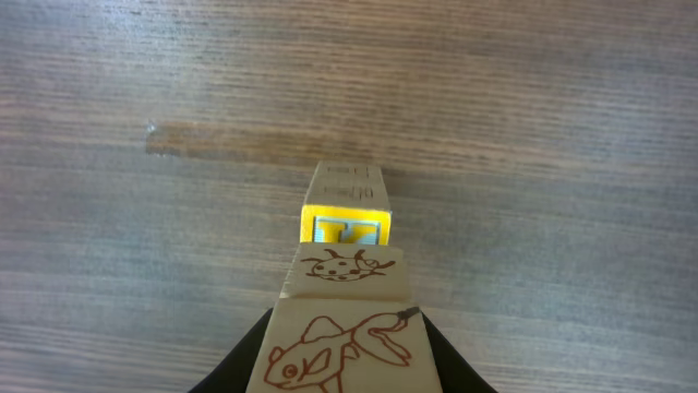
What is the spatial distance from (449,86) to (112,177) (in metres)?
0.172

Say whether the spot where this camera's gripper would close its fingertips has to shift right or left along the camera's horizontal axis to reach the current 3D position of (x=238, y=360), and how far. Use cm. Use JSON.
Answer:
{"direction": "left", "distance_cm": 2.0}

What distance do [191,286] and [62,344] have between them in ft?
0.330

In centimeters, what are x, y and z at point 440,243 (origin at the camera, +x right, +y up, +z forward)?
(5.0, -2.6, 18.7)

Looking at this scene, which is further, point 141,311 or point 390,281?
point 141,311

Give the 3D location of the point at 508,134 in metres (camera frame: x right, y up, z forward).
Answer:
(0.077, 0.028, 0.165)

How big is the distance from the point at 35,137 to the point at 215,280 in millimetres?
114

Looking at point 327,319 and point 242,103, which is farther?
point 242,103

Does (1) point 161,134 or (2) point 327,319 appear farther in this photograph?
(1) point 161,134

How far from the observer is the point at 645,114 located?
0.525ft

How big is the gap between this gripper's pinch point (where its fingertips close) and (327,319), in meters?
0.025

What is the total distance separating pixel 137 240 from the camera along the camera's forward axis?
0.192 m

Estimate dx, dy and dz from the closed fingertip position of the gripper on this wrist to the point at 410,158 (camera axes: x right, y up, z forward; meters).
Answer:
(0.032, 0.053, 0.076)

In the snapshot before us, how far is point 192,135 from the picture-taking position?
6.71 inches

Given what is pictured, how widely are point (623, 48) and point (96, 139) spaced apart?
0.806 feet

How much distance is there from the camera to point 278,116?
0.544 ft

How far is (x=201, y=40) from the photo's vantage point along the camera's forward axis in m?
0.155

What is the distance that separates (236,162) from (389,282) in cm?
11.7

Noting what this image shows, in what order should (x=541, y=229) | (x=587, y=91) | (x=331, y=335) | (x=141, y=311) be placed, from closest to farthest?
(x=331, y=335), (x=587, y=91), (x=541, y=229), (x=141, y=311)

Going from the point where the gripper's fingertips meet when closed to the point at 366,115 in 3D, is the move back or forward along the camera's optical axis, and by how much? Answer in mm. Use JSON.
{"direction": "forward", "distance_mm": 70}

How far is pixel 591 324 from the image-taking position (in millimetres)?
202

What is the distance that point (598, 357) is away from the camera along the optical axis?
8.28 inches

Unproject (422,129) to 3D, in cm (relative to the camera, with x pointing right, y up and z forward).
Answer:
(3.6, 3.1, 16.6)

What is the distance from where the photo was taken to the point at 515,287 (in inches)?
7.68

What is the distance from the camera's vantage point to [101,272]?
200 millimetres

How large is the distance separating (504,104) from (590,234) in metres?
0.085

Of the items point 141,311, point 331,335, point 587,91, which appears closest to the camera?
point 331,335
